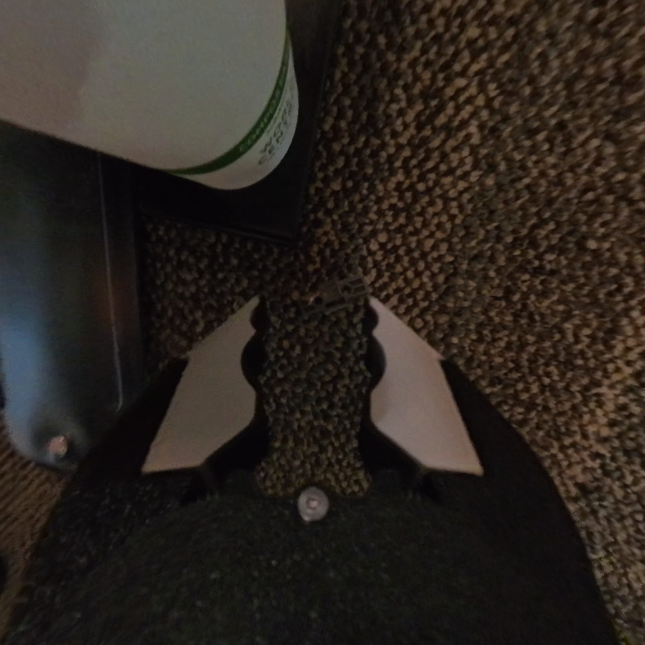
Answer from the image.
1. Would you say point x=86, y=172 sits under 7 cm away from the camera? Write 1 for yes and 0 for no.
0
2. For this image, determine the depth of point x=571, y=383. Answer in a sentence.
The camera is separated from point x=571, y=383 by 15.3 cm.
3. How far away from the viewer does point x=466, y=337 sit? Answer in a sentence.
In this image, the depth of point x=466, y=337 is roughly 15.5 cm.
